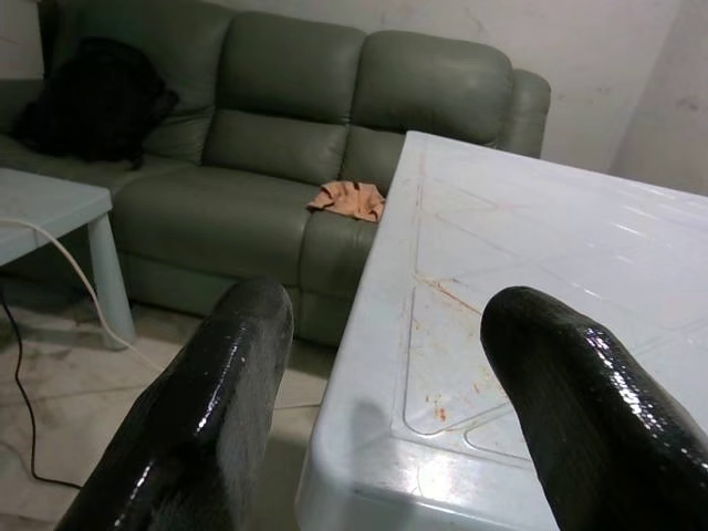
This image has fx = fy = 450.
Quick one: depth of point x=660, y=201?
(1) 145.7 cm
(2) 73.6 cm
2
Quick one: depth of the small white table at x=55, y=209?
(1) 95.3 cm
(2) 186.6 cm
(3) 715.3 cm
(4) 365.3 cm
1
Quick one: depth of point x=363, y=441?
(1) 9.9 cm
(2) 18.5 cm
2
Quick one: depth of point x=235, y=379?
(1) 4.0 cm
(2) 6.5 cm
2
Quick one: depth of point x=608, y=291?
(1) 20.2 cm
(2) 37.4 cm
2
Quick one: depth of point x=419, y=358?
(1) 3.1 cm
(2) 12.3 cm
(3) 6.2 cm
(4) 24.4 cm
4
